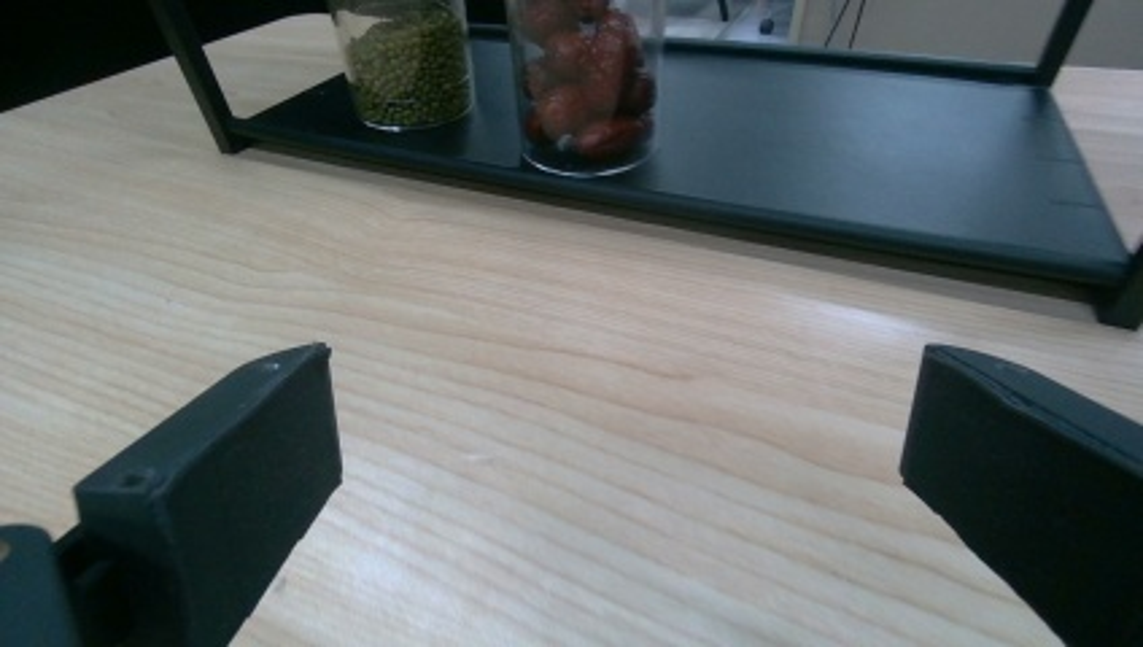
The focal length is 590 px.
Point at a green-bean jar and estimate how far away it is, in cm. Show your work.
Location: (403, 36)
Opposite edges: (346, 68), (466, 53)
Apparent size = √((466 − 346)² + (68 − 53)²) = 121 px
True size ≈ 5.9 cm
Depth = focal length × true size ÷ apparent size = 590 × 5.9 ÷ 121 = 28.8 cm
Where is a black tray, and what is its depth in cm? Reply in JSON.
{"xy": [899, 163], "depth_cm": 24.8}
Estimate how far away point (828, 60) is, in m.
0.340
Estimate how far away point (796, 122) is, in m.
0.283
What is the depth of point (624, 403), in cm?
16.5
